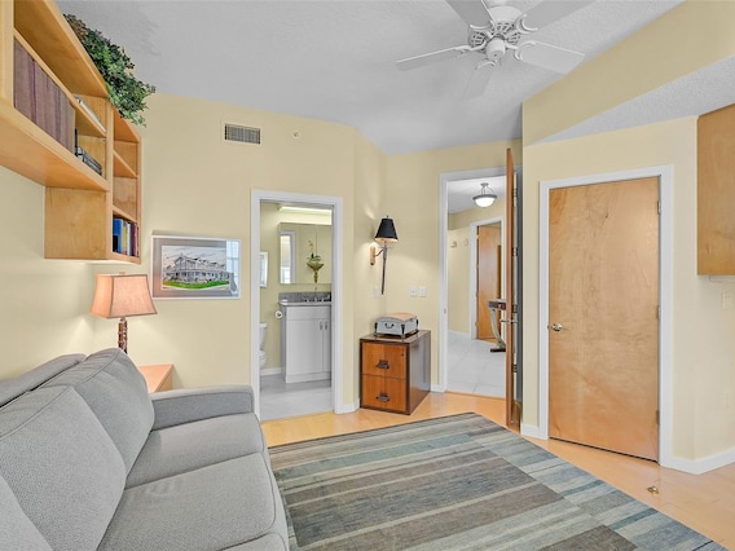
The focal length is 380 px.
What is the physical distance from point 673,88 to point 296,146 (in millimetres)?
2624

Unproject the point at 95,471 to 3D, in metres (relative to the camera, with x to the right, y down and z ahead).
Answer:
(-0.83, 0.60, 1.18)

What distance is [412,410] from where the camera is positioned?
347 cm

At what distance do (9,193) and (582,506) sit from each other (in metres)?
3.08

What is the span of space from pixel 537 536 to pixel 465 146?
3.43 m

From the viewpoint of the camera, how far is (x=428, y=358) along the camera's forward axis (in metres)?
4.07

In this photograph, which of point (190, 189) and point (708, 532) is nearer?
point (708, 532)

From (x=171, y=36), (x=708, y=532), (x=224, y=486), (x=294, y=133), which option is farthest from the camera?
(x=294, y=133)

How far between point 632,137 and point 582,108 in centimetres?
42

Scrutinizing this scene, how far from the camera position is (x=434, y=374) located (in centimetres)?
414

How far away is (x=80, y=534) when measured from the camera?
1.03 m

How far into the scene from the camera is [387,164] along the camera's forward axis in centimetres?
429

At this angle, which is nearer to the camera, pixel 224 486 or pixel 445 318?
pixel 224 486

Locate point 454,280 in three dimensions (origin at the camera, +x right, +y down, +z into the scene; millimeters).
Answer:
(1818, 93, 7811)

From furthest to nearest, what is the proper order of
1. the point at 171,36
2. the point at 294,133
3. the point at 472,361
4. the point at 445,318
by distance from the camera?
the point at 472,361, the point at 445,318, the point at 294,133, the point at 171,36

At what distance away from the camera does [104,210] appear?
1952 millimetres

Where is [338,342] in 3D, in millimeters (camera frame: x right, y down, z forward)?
(-260, 607, 3468)

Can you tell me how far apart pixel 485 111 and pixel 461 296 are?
4.93 metres

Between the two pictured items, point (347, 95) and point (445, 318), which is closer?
point (347, 95)

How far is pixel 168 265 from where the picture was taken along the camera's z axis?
2897 millimetres

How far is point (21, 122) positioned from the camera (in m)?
1.19

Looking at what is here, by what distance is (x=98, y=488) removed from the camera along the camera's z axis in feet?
3.80

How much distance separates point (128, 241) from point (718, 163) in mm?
3733
